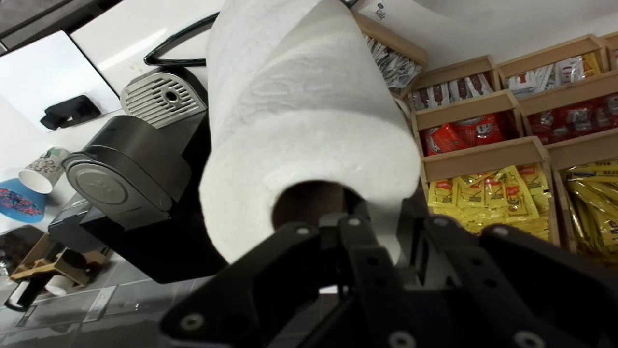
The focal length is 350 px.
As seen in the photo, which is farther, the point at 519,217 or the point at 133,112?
the point at 133,112

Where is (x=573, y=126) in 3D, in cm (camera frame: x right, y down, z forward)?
(42.8, -8.0, 57.9)

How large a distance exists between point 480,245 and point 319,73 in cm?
8.8

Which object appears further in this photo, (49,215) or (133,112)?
(49,215)

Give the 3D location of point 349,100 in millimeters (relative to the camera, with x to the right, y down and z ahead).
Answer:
(14, -29, 136)

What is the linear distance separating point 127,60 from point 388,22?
577mm

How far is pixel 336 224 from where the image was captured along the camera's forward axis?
130 mm

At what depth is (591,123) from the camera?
1.871 feet

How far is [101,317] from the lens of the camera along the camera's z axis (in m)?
1.065

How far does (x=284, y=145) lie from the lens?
0.445 ft

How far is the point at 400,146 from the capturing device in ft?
0.457

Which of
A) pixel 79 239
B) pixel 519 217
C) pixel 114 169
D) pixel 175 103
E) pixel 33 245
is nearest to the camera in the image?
pixel 519 217

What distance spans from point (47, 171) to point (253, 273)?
3.578ft

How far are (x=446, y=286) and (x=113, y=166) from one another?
58.5 centimetres

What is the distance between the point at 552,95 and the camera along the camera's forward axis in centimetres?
58.3

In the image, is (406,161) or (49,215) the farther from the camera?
(49,215)

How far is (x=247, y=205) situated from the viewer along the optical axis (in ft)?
0.491

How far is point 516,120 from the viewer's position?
0.579 metres

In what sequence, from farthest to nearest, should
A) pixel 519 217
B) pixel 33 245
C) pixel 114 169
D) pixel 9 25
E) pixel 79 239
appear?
pixel 33 245 > pixel 9 25 > pixel 79 239 > pixel 114 169 > pixel 519 217

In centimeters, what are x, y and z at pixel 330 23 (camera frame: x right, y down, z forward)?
(0.9, -7.4, 17.2)

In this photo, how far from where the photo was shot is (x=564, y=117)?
57.7 centimetres

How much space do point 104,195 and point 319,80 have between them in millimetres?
587

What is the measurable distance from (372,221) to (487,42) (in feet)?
2.184
